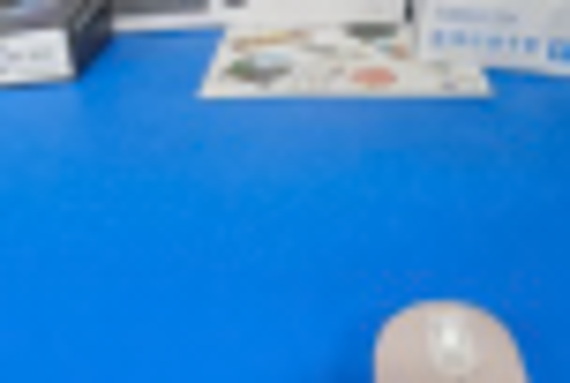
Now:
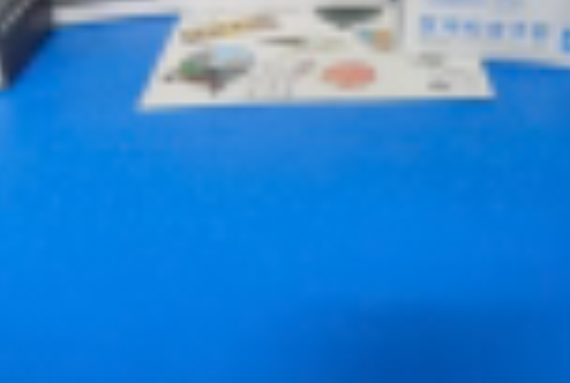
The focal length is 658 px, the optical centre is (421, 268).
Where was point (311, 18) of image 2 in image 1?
[339, 34]
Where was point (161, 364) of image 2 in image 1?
[232, 274]
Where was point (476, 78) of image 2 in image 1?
[478, 82]
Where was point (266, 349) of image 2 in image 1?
[317, 264]
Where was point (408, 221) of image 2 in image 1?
[426, 181]
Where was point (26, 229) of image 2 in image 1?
[108, 183]
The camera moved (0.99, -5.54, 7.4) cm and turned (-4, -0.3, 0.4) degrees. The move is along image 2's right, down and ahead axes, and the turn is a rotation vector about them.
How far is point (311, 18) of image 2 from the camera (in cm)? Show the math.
Same point in image 1: (339, 34)
Lens distortion: too large to triangulate
Depth ≈ 44.0 cm
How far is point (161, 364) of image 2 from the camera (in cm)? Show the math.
Same point in image 1: (232, 274)
Lens distortion: too large to triangulate
Depth ≈ 24.0 cm
